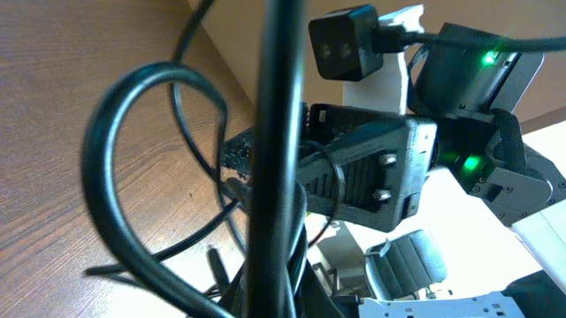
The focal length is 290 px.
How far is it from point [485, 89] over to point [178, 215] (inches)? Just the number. 15.7
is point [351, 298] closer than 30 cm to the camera no
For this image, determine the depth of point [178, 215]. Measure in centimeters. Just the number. 42.7
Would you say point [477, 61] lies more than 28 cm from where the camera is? no
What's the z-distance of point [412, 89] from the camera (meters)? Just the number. 0.233
